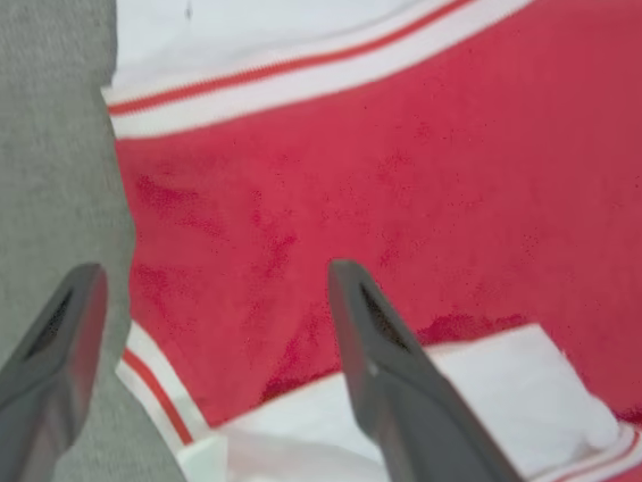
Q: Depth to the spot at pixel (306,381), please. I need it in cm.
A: ~19.9 cm
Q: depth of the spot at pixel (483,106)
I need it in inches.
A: ~8.6 in
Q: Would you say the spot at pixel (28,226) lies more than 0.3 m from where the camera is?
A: nope
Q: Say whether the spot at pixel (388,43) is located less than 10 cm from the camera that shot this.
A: nope
